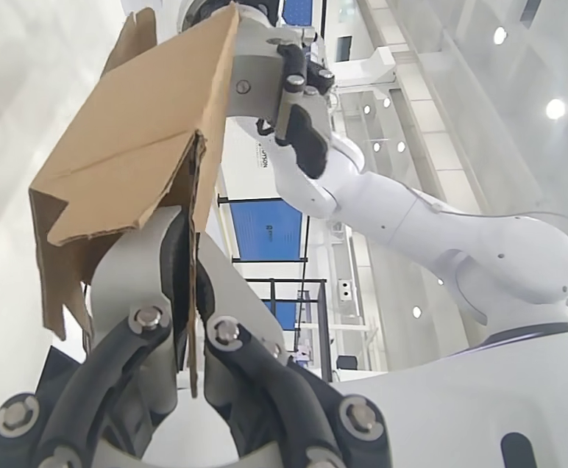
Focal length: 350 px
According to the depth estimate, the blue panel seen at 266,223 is 4.45 m from the camera.
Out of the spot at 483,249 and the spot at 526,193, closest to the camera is the spot at 483,249.
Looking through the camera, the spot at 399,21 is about 6.30 m away.
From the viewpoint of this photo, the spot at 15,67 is 0.23 m away.
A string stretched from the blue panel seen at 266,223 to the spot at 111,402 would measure 4.39 m.
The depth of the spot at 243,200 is 4.34 m.
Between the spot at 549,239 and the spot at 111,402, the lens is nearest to the spot at 111,402.
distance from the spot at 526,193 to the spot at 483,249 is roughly 5.02 m
